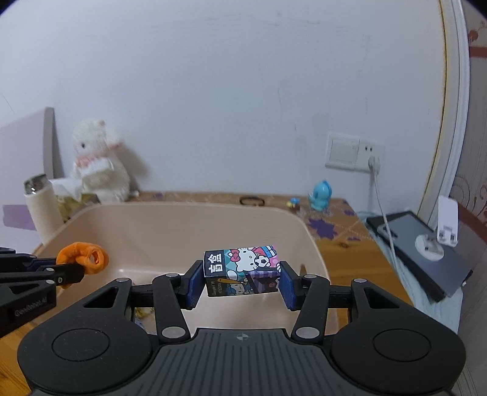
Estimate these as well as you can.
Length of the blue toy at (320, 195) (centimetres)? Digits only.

7.5

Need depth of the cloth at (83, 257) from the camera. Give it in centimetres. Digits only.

17.1

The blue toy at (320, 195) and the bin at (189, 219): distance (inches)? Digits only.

13.4

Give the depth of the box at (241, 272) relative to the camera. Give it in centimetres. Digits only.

12.1

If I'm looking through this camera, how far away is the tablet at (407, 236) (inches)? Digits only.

19.2

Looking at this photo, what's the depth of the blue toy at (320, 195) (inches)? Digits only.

20.0

